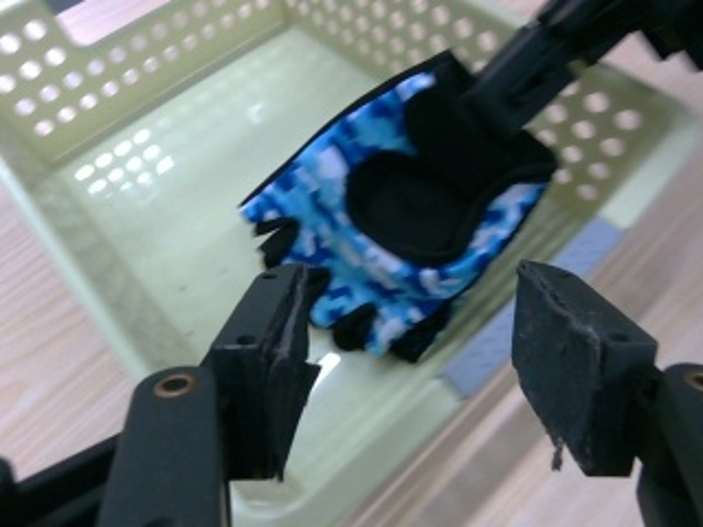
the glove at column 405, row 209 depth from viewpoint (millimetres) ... 188
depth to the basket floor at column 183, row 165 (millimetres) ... 296
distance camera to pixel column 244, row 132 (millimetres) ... 306
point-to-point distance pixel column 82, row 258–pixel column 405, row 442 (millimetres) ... 137
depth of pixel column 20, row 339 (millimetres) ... 243
